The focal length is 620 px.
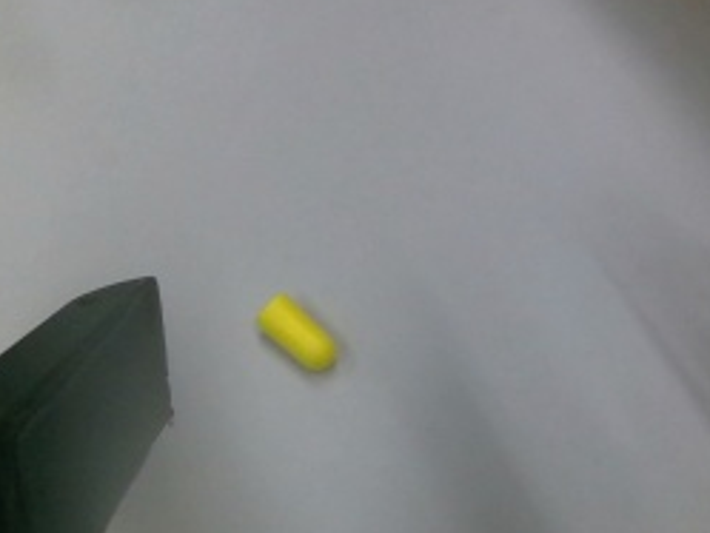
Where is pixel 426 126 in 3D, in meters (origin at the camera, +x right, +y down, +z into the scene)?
(0.026, -0.051, 0.227)

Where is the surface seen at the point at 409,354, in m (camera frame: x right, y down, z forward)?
(0.016, 0.026, 0.185)

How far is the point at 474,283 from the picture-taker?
0.20 m

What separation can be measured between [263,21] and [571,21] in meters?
0.13

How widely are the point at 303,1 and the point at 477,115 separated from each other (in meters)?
0.10

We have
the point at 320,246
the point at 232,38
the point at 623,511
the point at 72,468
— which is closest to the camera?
the point at 72,468

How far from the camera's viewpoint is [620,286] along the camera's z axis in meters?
0.19

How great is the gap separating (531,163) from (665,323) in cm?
7.0

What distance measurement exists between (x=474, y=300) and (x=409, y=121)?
0.08m

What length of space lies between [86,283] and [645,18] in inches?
9.32

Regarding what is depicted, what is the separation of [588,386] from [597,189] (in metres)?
0.07

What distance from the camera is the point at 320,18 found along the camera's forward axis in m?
0.26

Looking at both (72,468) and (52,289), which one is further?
(52,289)

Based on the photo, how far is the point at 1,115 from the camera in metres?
0.24

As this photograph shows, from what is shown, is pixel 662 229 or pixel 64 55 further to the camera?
pixel 64 55

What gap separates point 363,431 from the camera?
0.17 metres

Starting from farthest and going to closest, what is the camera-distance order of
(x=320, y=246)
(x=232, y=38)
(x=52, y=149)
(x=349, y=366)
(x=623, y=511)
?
(x=232, y=38)
(x=52, y=149)
(x=320, y=246)
(x=349, y=366)
(x=623, y=511)

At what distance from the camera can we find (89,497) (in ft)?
0.24

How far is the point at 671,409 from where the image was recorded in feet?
0.56

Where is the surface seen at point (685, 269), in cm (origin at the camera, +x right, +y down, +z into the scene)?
(10.6, 0.1, 19.2)

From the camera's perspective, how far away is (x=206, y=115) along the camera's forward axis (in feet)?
0.77

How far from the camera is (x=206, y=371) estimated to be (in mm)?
186

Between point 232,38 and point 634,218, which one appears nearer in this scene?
point 634,218
